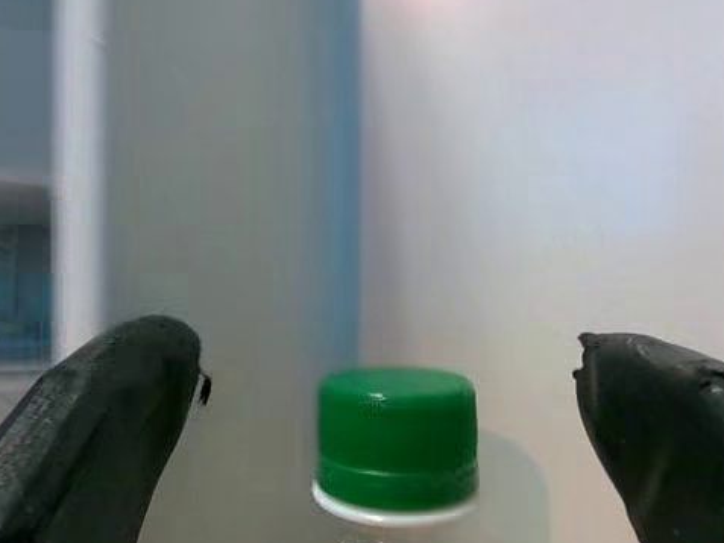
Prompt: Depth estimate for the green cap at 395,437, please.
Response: 8.8 cm

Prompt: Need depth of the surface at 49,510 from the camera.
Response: 5.8 cm

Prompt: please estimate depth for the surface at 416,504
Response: 8.7 cm

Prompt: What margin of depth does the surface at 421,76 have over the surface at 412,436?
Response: 5.6 cm

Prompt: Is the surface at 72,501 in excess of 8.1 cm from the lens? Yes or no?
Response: no

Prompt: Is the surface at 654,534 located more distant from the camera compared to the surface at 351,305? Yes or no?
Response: no

